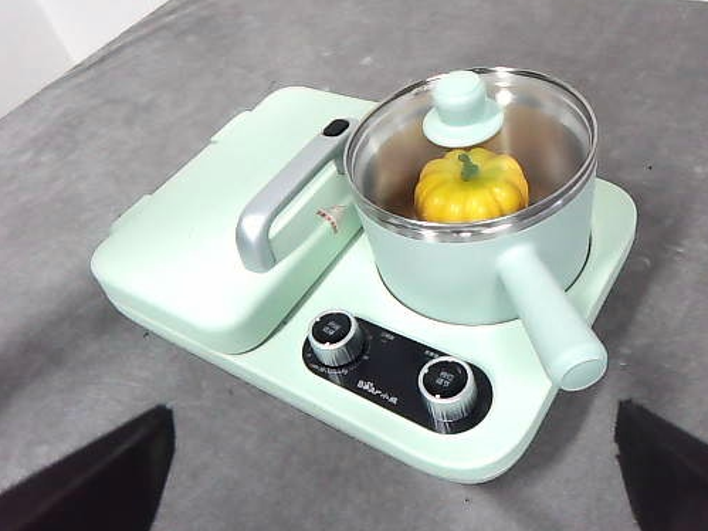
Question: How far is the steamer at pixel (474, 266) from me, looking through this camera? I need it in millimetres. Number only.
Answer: 370

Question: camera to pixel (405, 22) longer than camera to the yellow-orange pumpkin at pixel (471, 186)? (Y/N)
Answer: Y

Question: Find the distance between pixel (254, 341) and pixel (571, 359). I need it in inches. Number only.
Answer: 8.6

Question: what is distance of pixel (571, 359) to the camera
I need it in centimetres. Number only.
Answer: 30.7

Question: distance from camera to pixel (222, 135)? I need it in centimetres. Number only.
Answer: 58.3

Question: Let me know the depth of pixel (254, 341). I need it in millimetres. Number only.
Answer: 439

